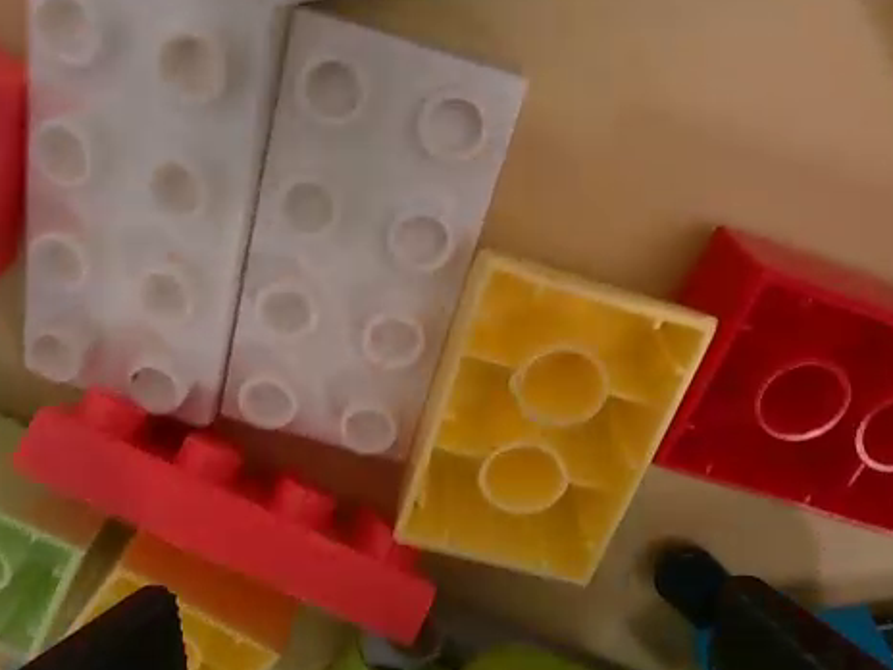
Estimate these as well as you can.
If the gripper needs to retreat from the red brick at pixel <884, 405>, does it go left or right from the camera's viewpoint?
Answer:
left
Which of the white brick at pixel <374, 241> or the red brick at pixel <884, 405> would a wiper moving downward from the image's top border reach sooner?
Answer:
the white brick
Splitting the photo into two halves along a vertical line through the gripper, is the red brick at pixel <884, 405> missing from the left or right part?
Answer:
left
Treating the image as a 2D array with row 0 at the bottom, is the red brick at pixel <884, 405> in a higher-numbered row than the white brick at pixel <374, 241>?
Answer:
no
